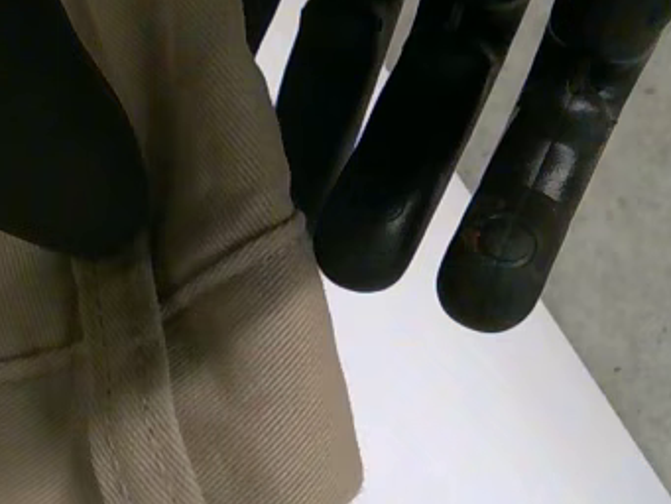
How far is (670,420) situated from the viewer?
1.960 ft

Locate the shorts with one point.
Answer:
[223, 414]

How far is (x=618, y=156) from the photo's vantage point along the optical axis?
22.79 inches

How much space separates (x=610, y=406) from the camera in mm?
607

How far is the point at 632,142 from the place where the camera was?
575 millimetres

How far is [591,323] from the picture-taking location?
23.85 inches
